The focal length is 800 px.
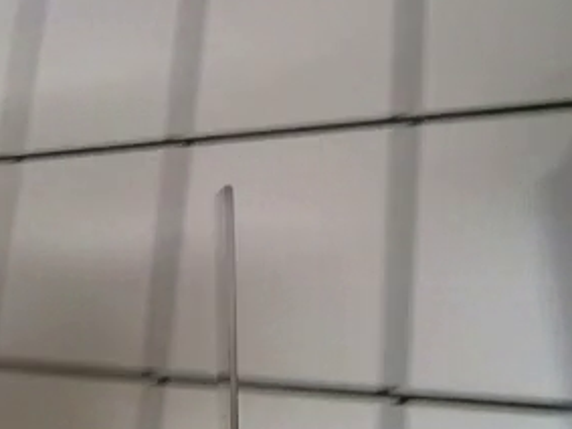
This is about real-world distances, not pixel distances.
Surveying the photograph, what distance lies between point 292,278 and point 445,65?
0.317ft

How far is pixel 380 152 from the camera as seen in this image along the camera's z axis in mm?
301

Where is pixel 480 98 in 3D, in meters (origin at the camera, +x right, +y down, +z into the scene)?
(0.069, -0.041, 0.291)

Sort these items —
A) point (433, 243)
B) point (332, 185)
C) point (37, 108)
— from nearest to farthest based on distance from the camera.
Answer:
point (433, 243) < point (332, 185) < point (37, 108)

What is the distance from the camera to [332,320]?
294 mm

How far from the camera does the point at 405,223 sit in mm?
291

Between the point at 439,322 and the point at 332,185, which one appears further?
the point at 332,185

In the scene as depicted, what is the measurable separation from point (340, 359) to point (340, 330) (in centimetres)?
1.0

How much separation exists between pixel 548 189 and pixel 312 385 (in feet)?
0.349

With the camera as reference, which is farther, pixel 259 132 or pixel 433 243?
pixel 259 132

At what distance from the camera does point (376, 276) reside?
0.953ft

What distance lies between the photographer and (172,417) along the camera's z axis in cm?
31.2

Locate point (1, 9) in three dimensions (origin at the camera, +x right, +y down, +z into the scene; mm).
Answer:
(-151, -109, 414)

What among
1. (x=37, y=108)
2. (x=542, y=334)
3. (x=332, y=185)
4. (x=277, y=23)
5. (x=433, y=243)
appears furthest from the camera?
(x=37, y=108)

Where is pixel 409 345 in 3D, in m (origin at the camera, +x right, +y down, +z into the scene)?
(0.042, 0.045, 0.280)

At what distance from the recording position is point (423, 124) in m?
0.297

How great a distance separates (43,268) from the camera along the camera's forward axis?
1.179 feet

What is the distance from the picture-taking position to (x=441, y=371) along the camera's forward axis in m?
0.273

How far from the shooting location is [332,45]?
0.322 metres

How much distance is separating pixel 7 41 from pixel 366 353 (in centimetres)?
25.3

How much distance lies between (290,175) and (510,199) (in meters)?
0.084

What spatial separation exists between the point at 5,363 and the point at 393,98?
0.685 feet

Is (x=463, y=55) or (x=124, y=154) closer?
(x=463, y=55)
